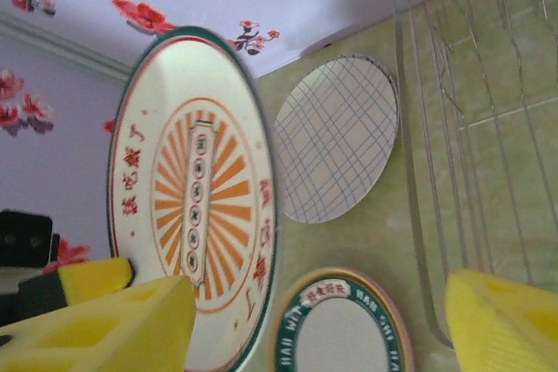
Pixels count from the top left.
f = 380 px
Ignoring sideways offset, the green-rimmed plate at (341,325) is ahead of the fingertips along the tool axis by 247 mm.
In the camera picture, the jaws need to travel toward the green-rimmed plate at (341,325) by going down.
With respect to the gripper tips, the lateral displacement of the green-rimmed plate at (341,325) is 32 mm to the right.
